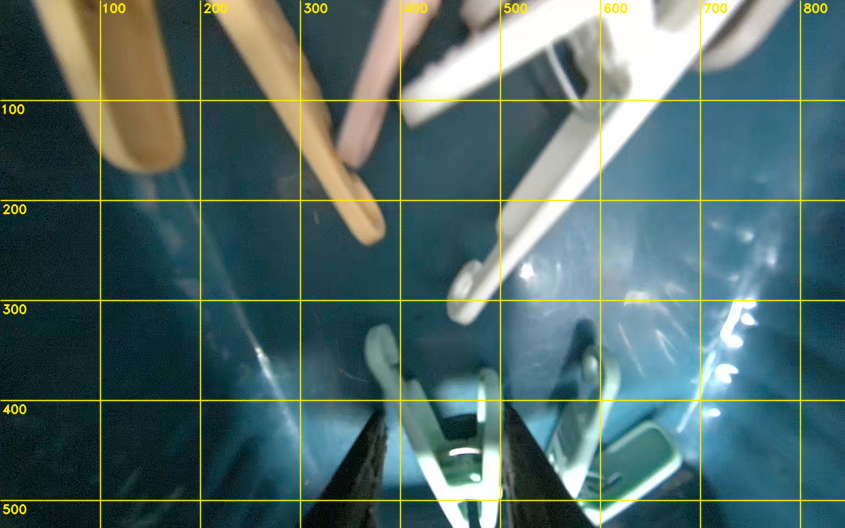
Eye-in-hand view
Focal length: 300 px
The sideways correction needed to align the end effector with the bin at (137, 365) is 6cm to the left.
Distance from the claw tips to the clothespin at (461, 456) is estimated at 1cm.
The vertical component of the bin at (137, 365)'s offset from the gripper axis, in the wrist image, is 4cm up.
